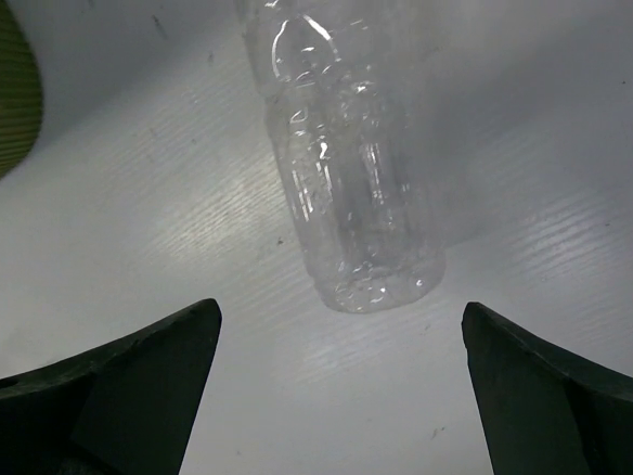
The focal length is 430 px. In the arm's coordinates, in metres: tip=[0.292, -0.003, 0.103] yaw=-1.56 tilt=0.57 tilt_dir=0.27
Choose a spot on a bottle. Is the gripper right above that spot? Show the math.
Bottle: pixel (327, 75)
Going straight down, the gripper lands at: (371, 242)
Gap right in the picture ≈ -0.021 m
Gap up in the picture ≈ 0.083 m
Picture right, in the arm's axes = (cos(yaw), sin(yaw)) = (cos(-1.56), sin(-1.56)) = (0.011, -1.000)
Picture up, in the arm's axes = (-sin(yaw), cos(yaw)) = (1.000, 0.011)
Move = gap right * picture right + gap up * picture up = -0.021 * (0.011, -1.000) + 0.083 * (1.000, 0.011) = (0.083, 0.022) m
Target = tip + move = (0.292, -0.003) + (0.083, 0.022) = (0.375, 0.019) m
Distance to move = sqrt(0.083^2 + 0.022^2) = 0.086 m
Lined up (within 0.02 m)? 0.086 >= 0.02, so no
